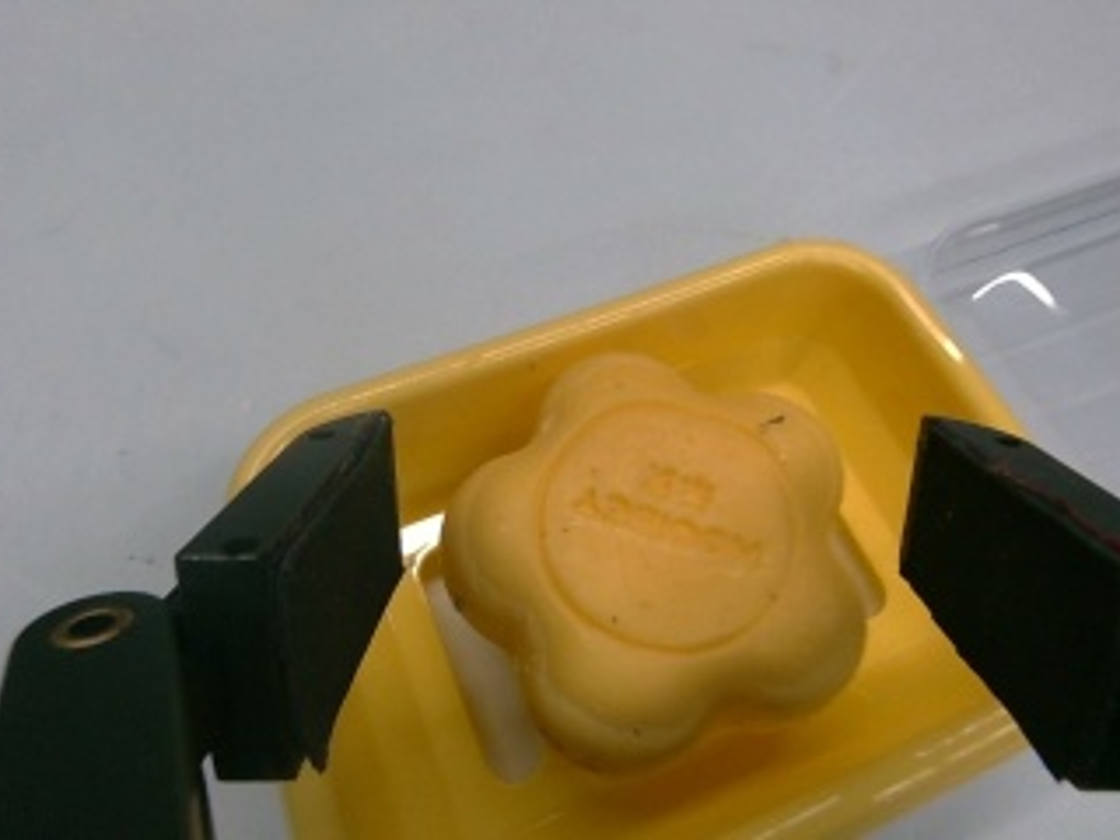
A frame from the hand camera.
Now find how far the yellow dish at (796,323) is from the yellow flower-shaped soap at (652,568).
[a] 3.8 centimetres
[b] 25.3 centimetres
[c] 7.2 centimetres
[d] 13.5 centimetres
c

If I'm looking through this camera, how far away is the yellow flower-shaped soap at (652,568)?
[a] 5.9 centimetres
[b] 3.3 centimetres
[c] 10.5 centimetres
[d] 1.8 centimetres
c

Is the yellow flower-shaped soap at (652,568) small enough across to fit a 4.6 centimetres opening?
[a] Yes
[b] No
b

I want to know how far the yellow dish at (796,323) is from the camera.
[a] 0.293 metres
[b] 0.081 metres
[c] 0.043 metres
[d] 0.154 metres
d

